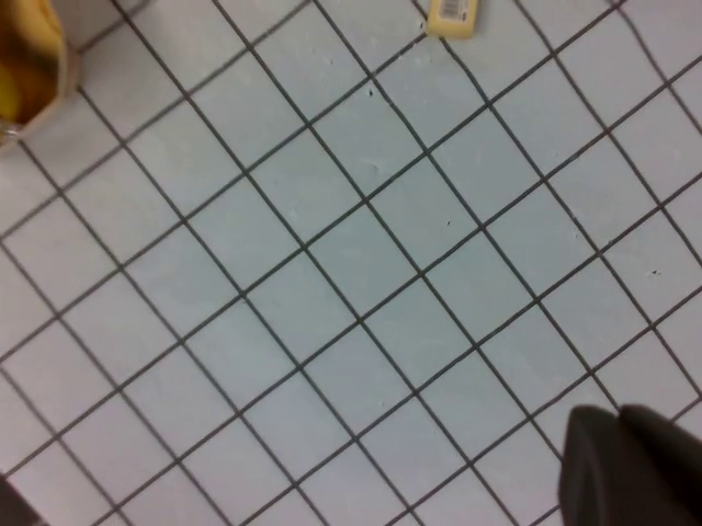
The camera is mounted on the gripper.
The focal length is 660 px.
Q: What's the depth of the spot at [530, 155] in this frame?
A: Roughly 36.6 centimeters
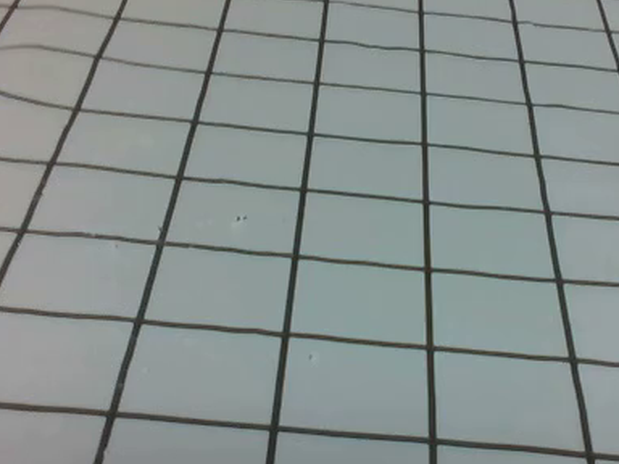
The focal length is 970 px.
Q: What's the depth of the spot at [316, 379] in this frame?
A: Roughly 32.3 centimeters
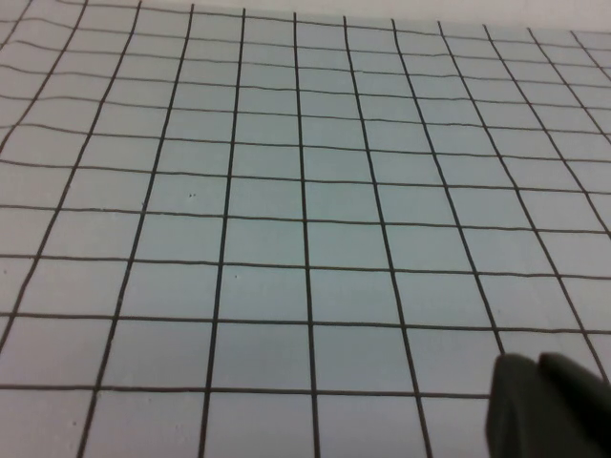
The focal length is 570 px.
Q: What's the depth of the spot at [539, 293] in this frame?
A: Roughly 36.2 centimeters
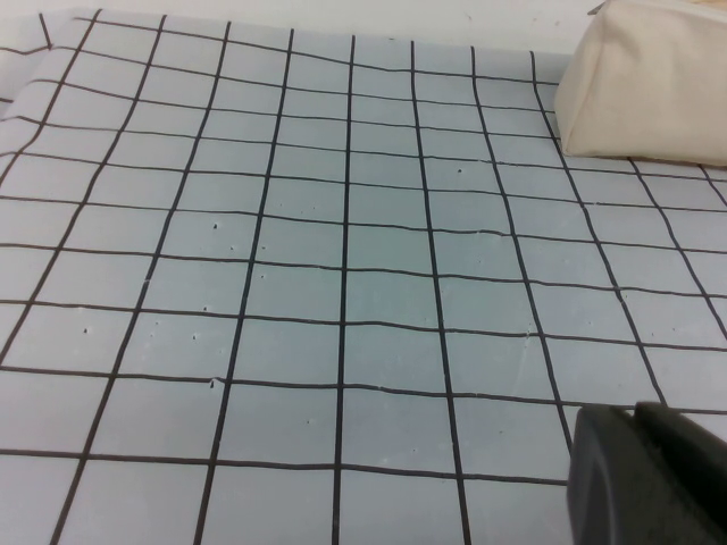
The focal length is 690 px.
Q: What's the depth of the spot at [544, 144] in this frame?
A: Roughly 63.2 centimeters
